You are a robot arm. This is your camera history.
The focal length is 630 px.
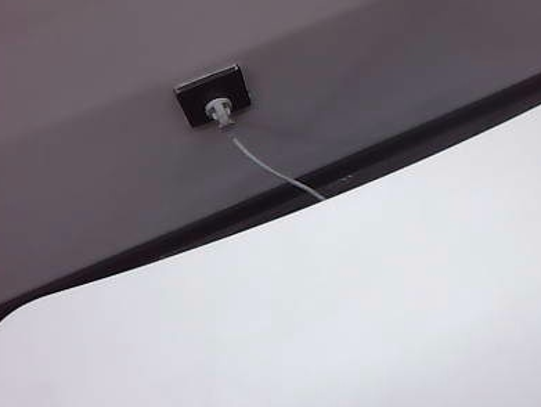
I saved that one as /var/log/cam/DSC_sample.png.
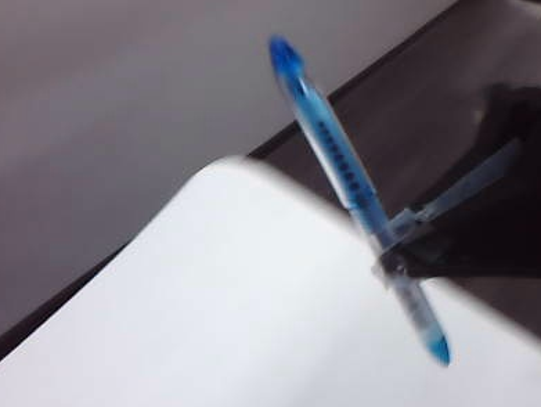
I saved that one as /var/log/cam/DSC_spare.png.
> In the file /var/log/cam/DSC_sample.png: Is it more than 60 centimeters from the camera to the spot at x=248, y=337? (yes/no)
No.
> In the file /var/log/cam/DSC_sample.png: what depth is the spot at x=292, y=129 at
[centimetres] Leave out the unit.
92.6
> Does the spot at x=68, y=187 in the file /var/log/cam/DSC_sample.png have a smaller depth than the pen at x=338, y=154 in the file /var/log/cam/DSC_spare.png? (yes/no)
No.
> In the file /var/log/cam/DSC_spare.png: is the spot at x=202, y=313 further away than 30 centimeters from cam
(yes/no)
Yes.
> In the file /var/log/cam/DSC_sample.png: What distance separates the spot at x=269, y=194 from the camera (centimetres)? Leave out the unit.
105.2
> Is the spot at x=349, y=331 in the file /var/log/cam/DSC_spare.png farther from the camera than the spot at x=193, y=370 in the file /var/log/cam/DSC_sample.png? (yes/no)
Yes.
